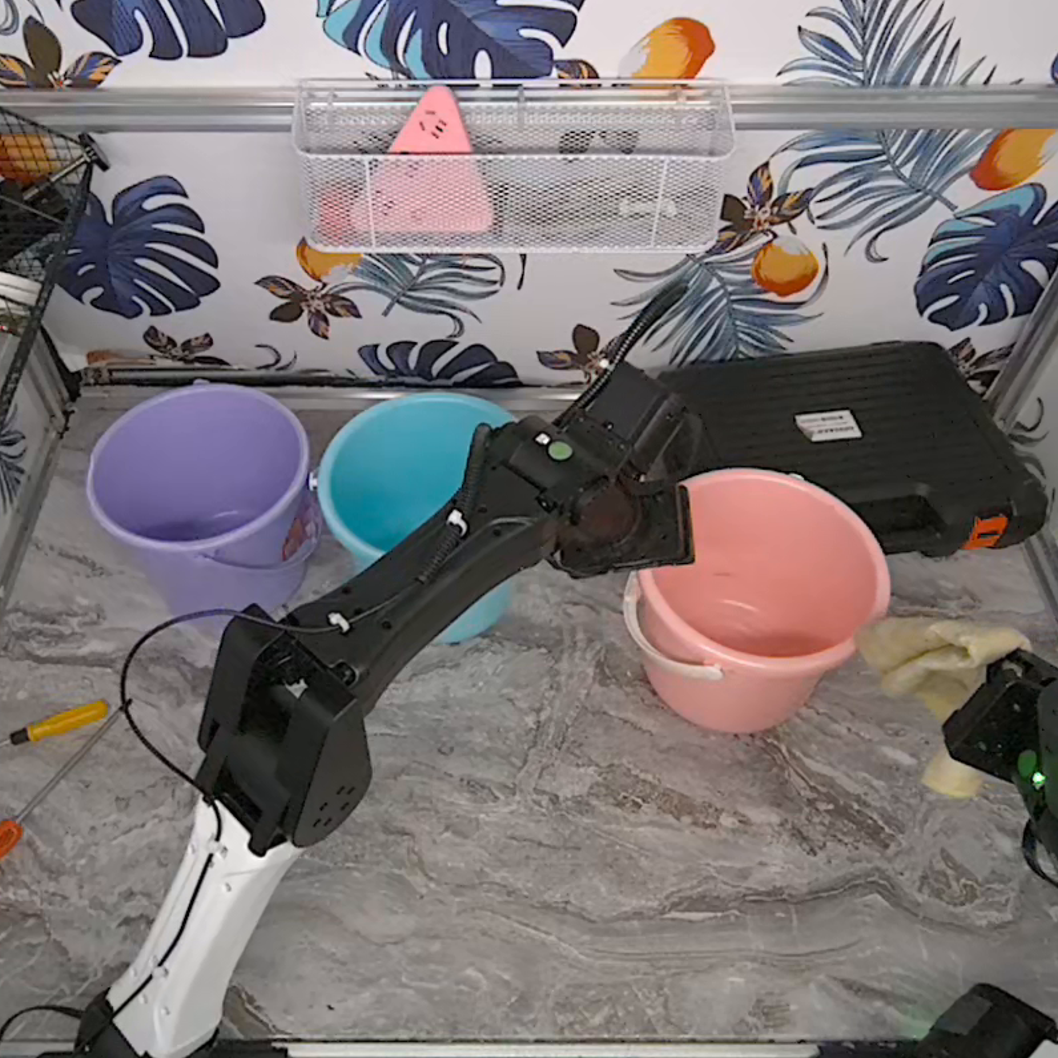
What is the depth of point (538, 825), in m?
0.901
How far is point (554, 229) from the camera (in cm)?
91.7
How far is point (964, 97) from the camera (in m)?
0.958
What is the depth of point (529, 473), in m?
0.647
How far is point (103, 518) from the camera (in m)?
0.898
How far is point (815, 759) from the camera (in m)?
0.943
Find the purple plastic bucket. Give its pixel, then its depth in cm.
(212, 486), 94.0 cm
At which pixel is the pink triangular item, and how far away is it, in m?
(429, 177), 0.937 m
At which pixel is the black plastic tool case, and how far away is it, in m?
(961, 426), 1.115 m
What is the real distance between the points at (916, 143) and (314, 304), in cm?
67.0
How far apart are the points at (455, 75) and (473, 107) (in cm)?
4.0
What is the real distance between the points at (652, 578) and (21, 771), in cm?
61.3
